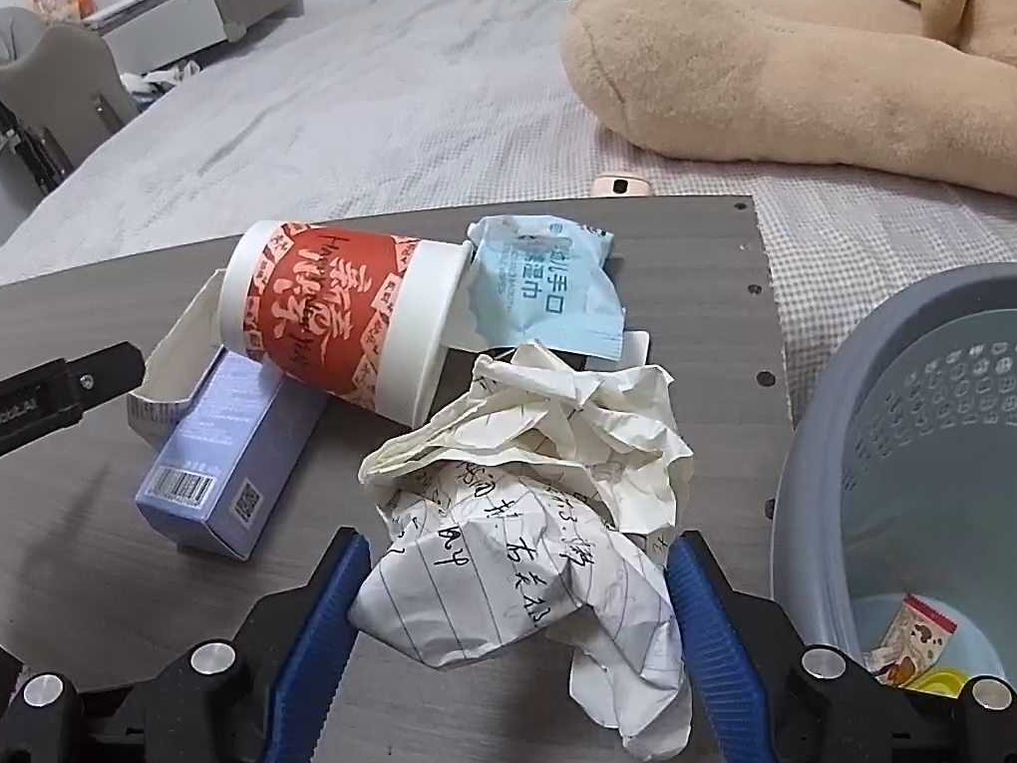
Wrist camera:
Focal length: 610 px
Nearer to camera: the grey perforated waste basket, or the paper at 509,503?
=> paper
Across, is the cup at 344,309 bigger than 9 cm?
=> no
